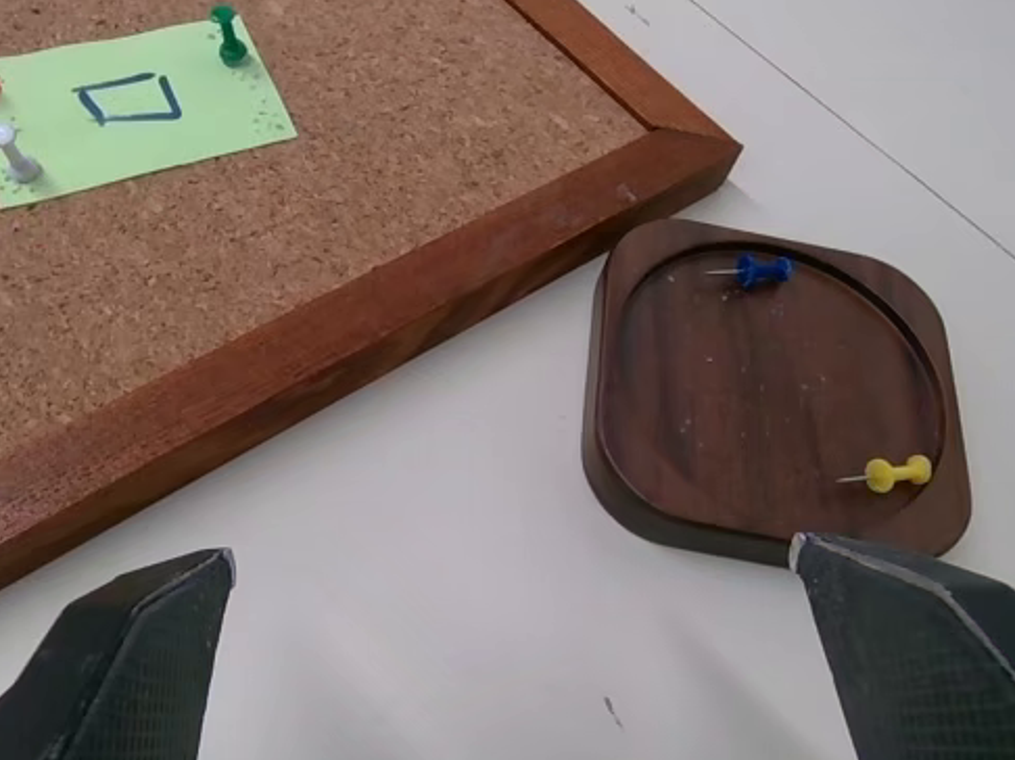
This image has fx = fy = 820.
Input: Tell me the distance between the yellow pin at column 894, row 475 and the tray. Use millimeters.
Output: I'd say 34 mm.
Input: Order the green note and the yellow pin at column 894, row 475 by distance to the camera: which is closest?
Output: The yellow pin is in front.
